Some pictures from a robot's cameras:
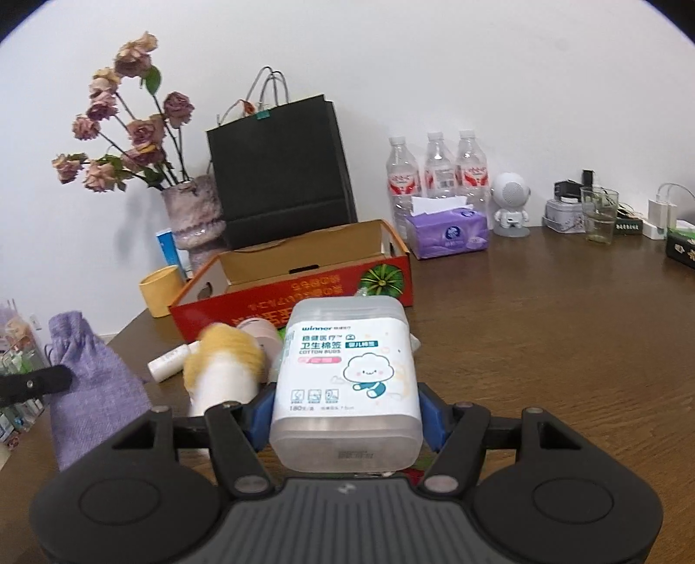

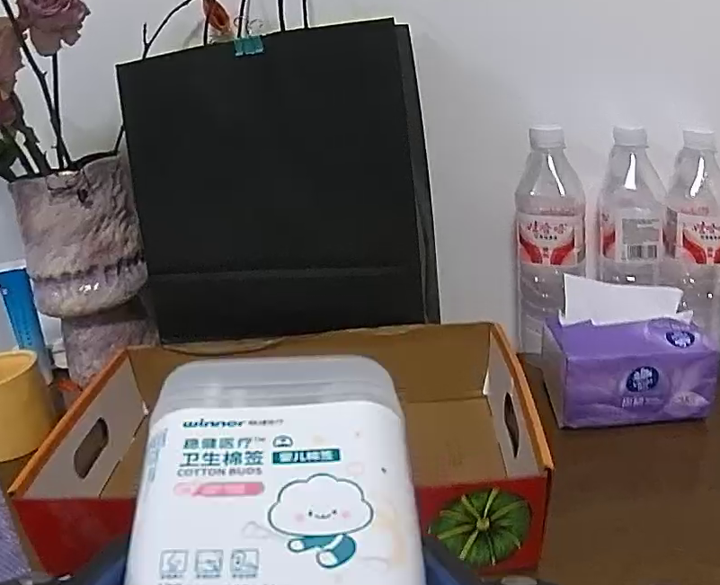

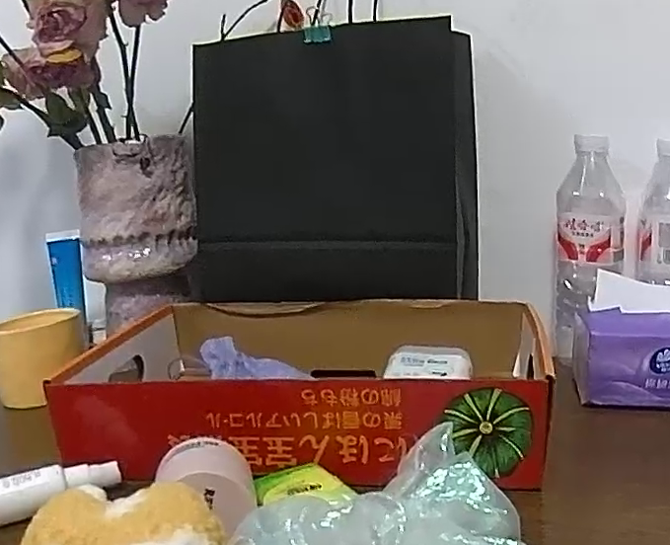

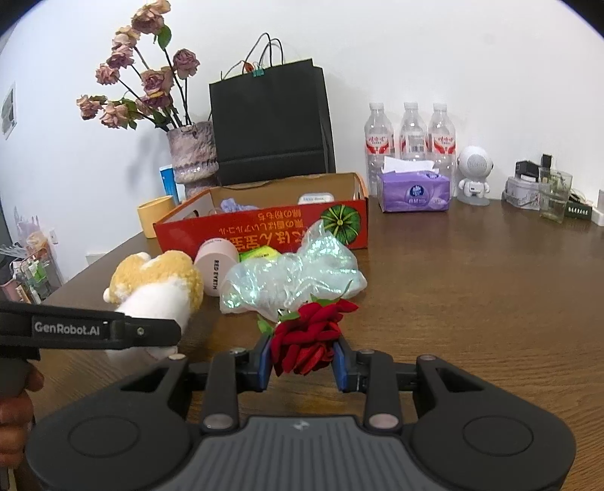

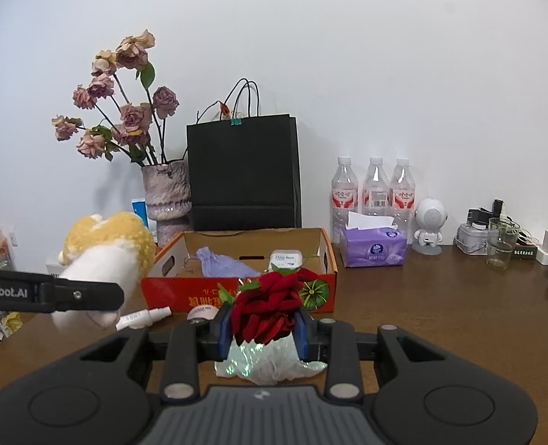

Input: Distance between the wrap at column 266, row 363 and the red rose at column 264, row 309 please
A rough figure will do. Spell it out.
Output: Twenty centimetres
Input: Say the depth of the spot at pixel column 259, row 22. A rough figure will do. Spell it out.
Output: Sixty-two centimetres
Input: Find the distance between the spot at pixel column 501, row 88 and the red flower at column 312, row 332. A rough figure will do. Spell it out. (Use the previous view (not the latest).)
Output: Seventy-three centimetres
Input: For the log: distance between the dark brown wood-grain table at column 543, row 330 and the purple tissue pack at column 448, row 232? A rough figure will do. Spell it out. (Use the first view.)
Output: Twenty-seven centimetres
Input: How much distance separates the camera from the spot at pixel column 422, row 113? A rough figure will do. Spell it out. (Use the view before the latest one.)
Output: Fifty-four centimetres
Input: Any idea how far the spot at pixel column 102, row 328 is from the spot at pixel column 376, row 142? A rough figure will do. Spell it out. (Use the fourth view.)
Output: Sixty centimetres
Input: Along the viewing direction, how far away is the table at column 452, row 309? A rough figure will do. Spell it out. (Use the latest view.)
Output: Forty centimetres
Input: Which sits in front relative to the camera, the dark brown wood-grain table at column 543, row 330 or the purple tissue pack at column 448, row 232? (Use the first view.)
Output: The dark brown wood-grain table
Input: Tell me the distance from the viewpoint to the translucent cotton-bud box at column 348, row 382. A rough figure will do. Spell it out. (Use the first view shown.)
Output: Twelve centimetres
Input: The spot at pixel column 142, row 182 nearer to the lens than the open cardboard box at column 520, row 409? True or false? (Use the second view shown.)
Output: False
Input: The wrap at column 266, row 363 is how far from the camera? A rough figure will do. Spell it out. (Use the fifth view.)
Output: Twenty-eight centimetres
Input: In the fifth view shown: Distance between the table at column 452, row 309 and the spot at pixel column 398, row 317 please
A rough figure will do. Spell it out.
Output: Eleven centimetres
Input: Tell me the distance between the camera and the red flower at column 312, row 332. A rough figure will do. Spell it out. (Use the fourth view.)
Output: Twelve centimetres
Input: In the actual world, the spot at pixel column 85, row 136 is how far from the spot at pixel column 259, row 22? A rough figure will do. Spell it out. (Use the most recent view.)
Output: Fifty-three centimetres
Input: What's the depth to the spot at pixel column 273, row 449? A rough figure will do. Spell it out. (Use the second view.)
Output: Thirteen centimetres
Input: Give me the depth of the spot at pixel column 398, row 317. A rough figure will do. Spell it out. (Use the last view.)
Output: Forty centimetres
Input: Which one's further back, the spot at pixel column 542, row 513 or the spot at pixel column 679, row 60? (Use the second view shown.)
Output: The spot at pixel column 679, row 60
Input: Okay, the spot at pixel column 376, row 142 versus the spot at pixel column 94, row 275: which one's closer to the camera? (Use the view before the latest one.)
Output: The spot at pixel column 94, row 275
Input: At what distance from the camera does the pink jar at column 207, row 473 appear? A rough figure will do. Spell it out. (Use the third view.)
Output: Thirty-five centimetres
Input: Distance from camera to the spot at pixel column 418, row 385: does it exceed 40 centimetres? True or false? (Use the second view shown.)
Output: True
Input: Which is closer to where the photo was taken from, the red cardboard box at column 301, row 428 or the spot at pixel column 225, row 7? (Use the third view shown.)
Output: The red cardboard box at column 301, row 428
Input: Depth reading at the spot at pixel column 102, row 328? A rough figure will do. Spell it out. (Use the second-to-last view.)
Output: Eleven centimetres
